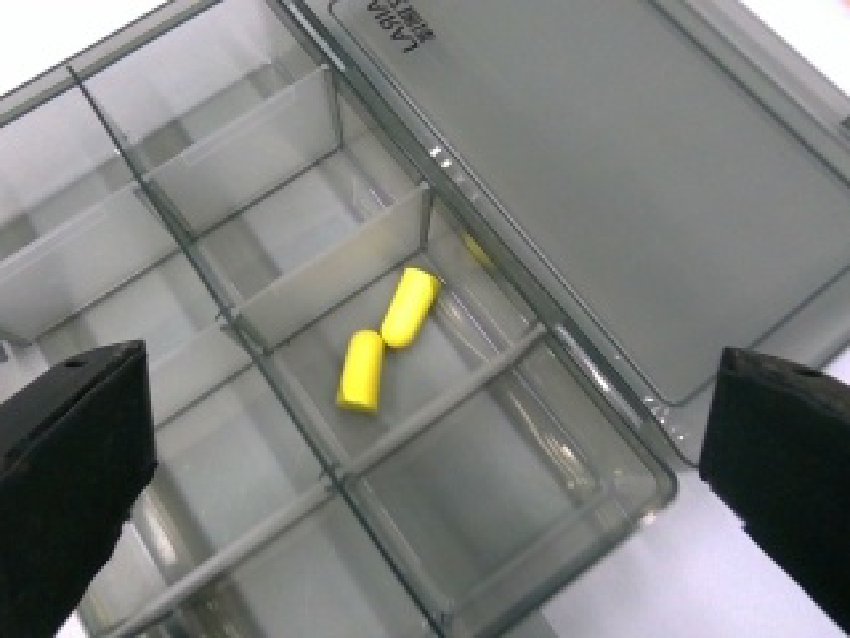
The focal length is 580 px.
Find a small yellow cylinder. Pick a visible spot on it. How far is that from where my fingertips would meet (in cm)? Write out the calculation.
Where the fingertips would meet: pixel (413, 352), depth ≈ 11.2 cm
Small yellow cylinder: pixel (359, 384), depth ≈ 16.9 cm
Ahead = object depth - fingertip depth = 16.9 - 11.2 = 5.7 cm
Right of the fingertips ≈ -1.1 cm
Down from the fingertips ≈ 1.3 cm
Straight-line distance = sqrt(ahead^2 + right^2 + down^2) = sqrt(5.7^2 + (-1.1)^2 + 1.3^2) = 5.9 cm
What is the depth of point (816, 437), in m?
0.069
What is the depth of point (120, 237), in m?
0.172
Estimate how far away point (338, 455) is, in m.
0.175
